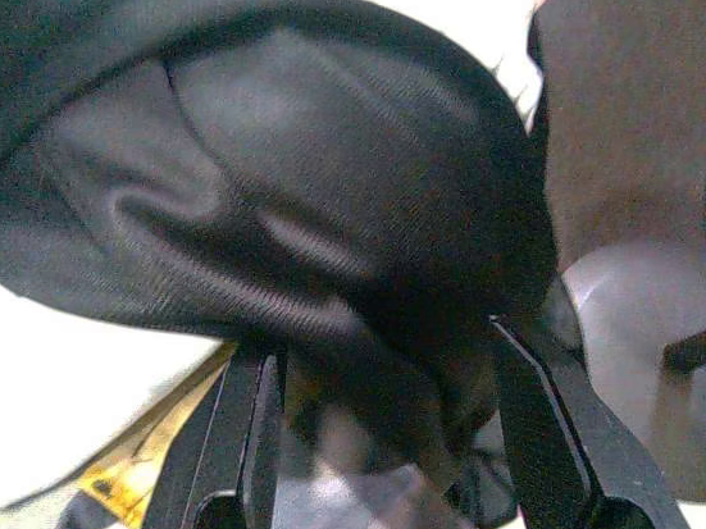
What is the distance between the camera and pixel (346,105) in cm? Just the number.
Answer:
10.4
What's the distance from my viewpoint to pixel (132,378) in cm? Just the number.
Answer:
9.9
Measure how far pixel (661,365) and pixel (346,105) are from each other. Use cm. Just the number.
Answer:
63.0
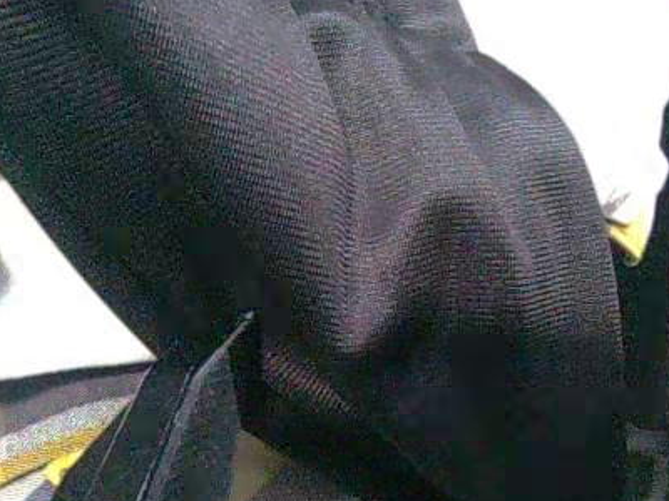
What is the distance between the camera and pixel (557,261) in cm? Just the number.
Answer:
10.7
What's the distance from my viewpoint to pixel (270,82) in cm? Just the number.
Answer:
8.7
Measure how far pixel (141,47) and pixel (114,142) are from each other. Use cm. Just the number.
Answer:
1.4
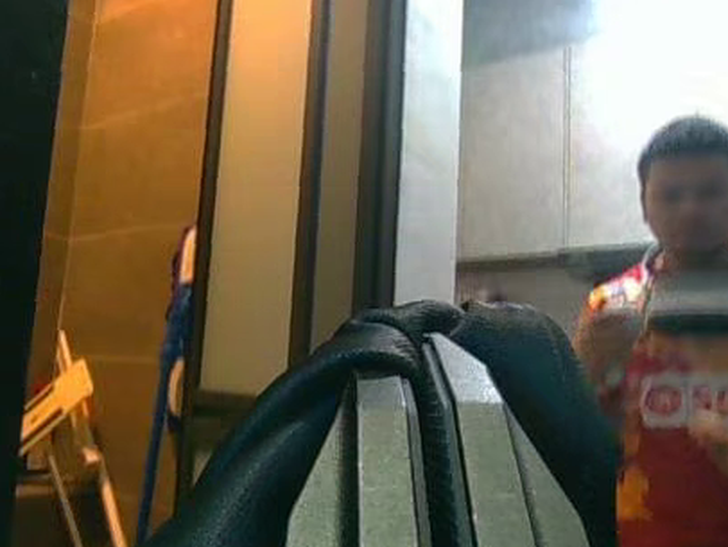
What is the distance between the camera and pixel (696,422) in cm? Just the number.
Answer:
108.8
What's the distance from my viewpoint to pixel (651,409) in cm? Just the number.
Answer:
113.2
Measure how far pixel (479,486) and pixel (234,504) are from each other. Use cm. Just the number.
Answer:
2.8
